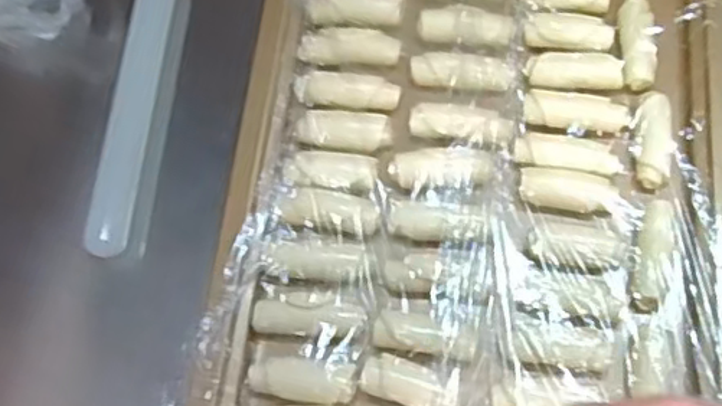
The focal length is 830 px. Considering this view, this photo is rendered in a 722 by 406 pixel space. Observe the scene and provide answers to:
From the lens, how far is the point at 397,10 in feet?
1.993

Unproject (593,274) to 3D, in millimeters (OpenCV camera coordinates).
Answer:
(148, 45, 515)

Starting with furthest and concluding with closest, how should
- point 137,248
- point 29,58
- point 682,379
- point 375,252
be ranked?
point 29,58, point 137,248, point 375,252, point 682,379

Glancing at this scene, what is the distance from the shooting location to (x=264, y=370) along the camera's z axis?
533mm

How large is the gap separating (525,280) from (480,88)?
0.141 metres

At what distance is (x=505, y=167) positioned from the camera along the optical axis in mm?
555

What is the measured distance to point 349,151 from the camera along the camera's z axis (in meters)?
0.575

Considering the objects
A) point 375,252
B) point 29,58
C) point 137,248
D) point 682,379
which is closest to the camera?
point 682,379

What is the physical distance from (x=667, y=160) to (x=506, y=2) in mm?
166

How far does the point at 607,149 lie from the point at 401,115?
0.487ft

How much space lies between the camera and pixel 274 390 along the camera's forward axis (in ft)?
1.728

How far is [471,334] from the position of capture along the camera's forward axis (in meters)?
0.511

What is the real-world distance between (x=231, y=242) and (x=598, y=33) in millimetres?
293

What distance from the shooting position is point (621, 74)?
56.5 centimetres

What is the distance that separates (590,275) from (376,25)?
24.1 centimetres

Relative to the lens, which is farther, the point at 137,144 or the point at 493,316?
the point at 137,144

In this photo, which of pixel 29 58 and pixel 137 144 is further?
pixel 29 58

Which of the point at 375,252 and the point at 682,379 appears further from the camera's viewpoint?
the point at 375,252

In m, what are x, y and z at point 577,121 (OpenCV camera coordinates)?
(0.150, -0.056, 0.560)

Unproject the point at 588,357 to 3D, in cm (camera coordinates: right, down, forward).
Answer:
(14.0, 9.5, 49.6)

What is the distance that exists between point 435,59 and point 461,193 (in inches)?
4.19

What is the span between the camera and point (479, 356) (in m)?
0.511

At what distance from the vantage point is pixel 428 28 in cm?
60.2
